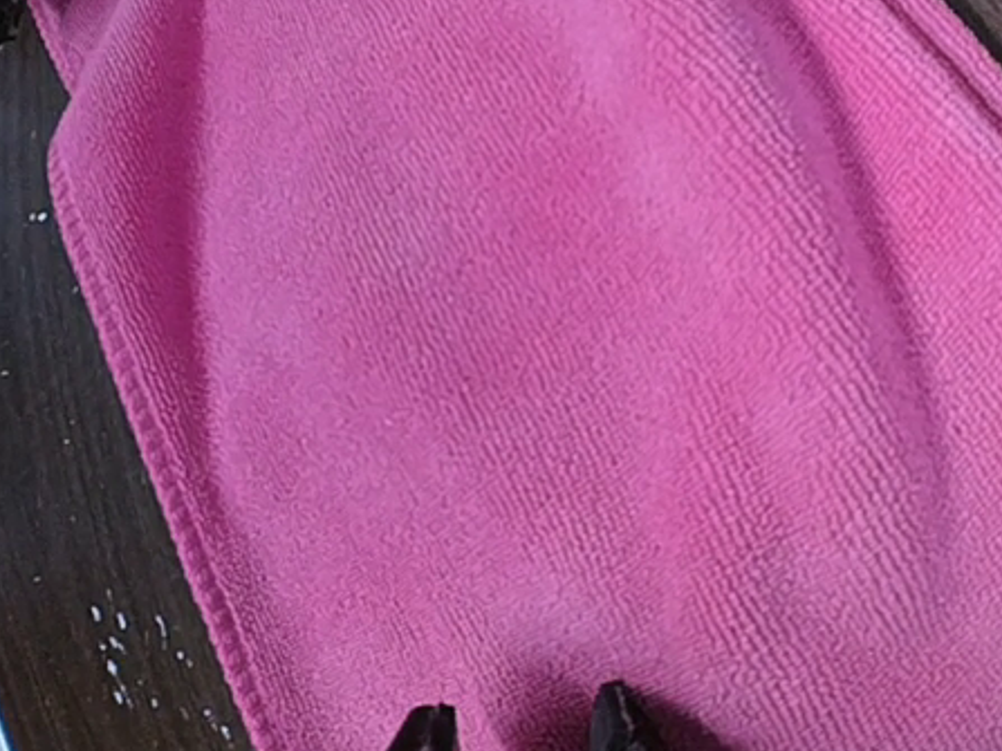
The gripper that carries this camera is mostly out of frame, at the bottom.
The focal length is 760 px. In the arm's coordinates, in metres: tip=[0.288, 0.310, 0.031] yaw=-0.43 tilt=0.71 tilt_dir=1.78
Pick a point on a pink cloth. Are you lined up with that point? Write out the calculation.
Pink cloth: pixel (599, 292)
Going straight down, the gripper lands at: (535, 731)
Gap right in the image: about 0.011 m
Gap up in the image: about 0.059 m
Image right, in the arm's axes = (cos(yaw), sin(yaw)) = (cos(-0.43), sin(-0.43)) = (0.909, -0.417)
Image up, in the arm's axes = (-sin(yaw), cos(yaw)) = (0.417, 0.909)
Move = gap right * image right + gap up * image up = 0.011 * (0.909, -0.417) + 0.059 * (0.417, 0.909) = (0.035, 0.049) m
Goal = tip + move = (0.288, 0.310) + (0.035, 0.049) = (0.323, 0.359) m
Length of the move = sqrt(0.035^2 + 0.049^2) = 0.060 m
Lined up (within 0.02 m)? 0.060 >= 0.02, so no
